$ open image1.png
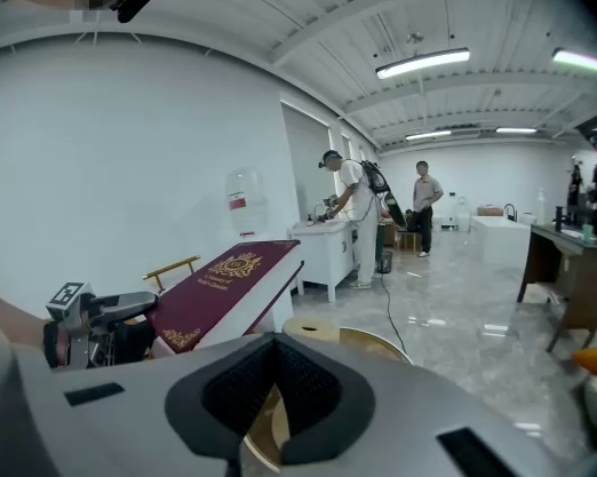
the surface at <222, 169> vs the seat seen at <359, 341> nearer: the seat seen at <359, 341>
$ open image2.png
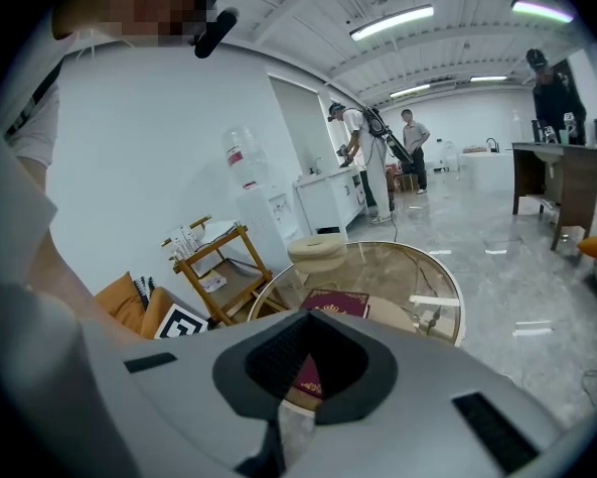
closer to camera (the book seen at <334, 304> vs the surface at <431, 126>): the book seen at <334, 304>
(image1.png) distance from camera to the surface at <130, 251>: 80 cm
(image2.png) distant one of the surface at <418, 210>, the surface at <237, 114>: the surface at <418, 210>
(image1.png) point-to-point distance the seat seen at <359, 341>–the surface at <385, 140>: 620 cm
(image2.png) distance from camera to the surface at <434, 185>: 266 cm
